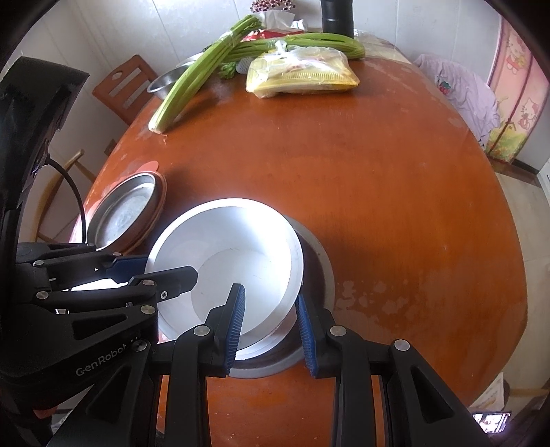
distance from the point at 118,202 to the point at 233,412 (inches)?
13.1 inches
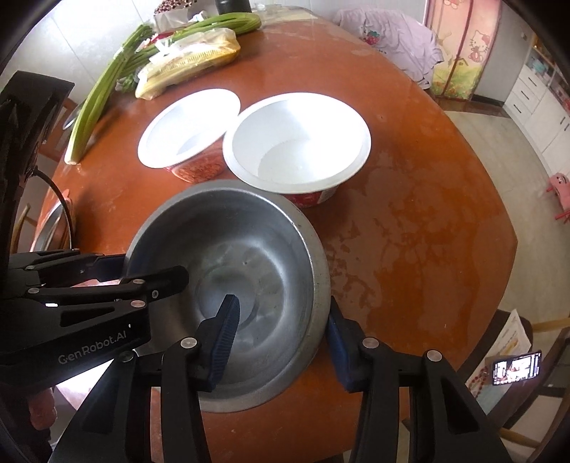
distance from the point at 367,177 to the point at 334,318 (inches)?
5.5 inches
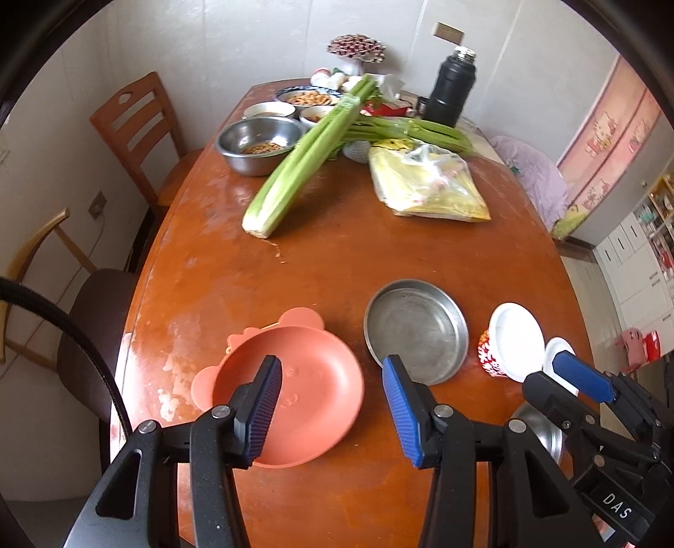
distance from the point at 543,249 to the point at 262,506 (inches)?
27.3 inches
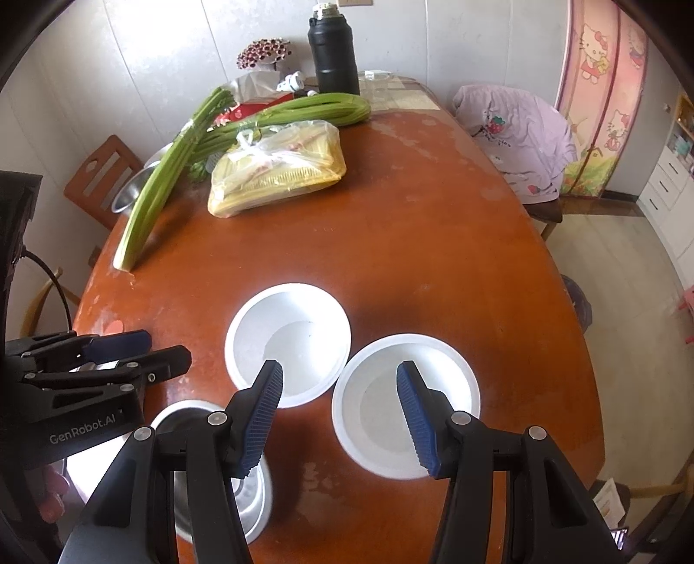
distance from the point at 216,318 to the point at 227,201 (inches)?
6.5 inches
